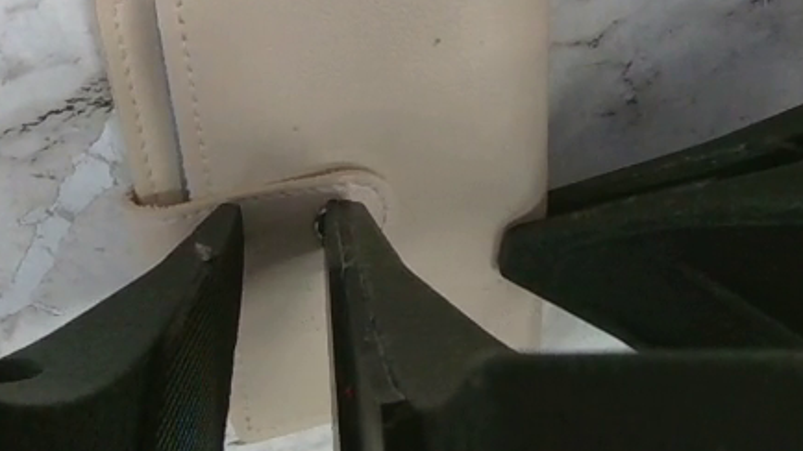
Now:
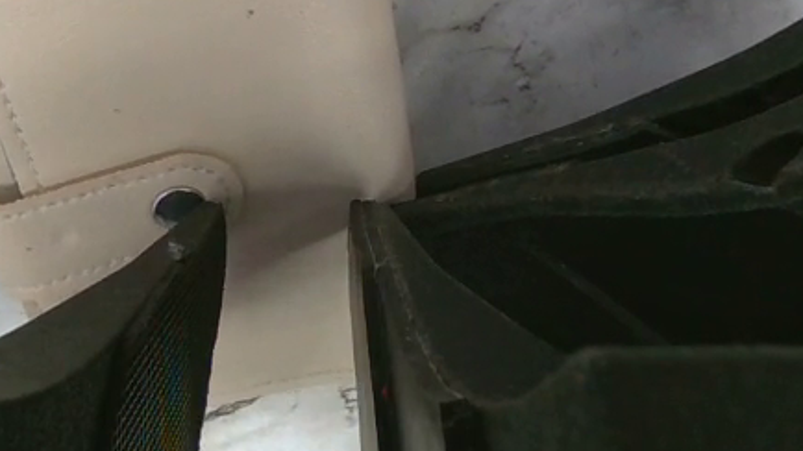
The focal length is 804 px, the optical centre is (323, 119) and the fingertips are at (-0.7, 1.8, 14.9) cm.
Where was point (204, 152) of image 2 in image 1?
[369, 170]
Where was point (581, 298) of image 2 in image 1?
[718, 305]
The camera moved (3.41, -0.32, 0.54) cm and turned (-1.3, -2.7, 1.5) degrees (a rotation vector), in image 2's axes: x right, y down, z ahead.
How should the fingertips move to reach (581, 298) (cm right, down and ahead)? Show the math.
Same point in image 1: (718, 305)
Lens distortion: small
With the camera's turn undone = (718, 305) rotated by (1.3, 2.7, -1.5) degrees = (769, 279)
Parallax in x = 769 - 581 = 188 px
Pixels from centre = 769 - 323 = 446 px
Depth = (focal length * move right - pixels from centre * move ahead) / parallax = (804 * 3.41 - 446 * 0.54) / 188 = (2741.64 - 240.84) / 188 = 2500.8 / 188 = 13.3 cm
Right of the camera = (x - centre x) * depth / focal length = (581 - 323) * 13.3 / 804 = 4.3 cm
Down from the camera = (y - centre y) * depth / focal length = (298 - 119) * 13.3 / 804 = 3.0 cm
From the fingertips = (right, down, depth) - fingertips = (4.3, 3.0, 13.3) - (-0.7, 1.8, 14.9) = (5.0, 1.2, -1.6) cm
Would the fingertips close on that exact spot? maybe
